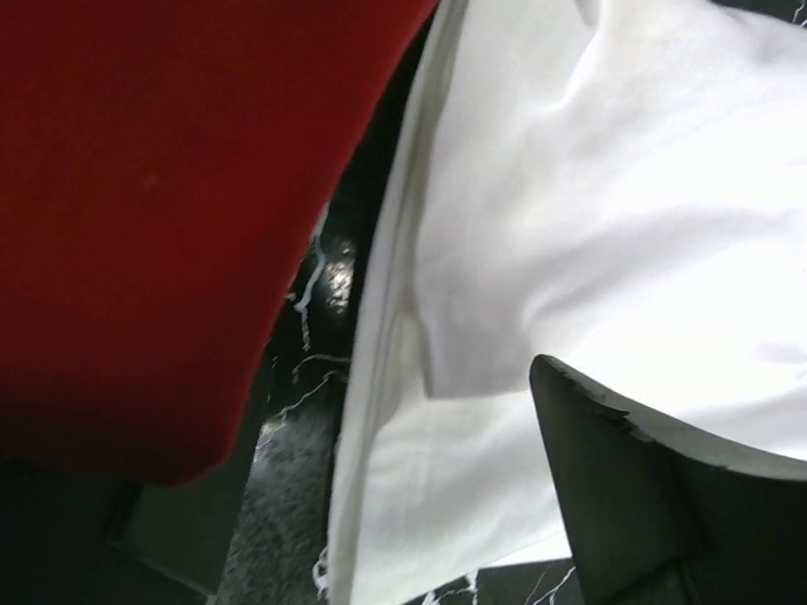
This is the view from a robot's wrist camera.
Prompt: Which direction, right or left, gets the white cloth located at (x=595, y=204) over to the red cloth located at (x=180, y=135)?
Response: left

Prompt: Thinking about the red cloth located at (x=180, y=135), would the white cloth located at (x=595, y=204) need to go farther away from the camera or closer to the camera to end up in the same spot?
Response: closer

